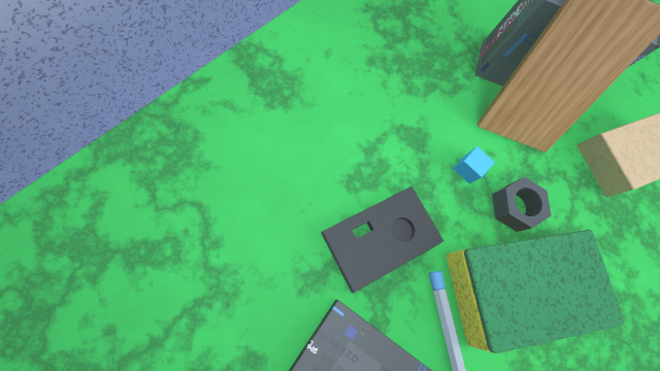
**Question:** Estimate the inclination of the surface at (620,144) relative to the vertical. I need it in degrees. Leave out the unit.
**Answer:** 90

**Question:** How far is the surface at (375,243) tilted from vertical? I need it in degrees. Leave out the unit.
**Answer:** 90

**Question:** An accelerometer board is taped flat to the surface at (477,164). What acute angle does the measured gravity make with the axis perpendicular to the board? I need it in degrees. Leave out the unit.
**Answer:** 1

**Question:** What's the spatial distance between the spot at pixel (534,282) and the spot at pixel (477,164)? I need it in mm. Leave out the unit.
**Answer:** 102

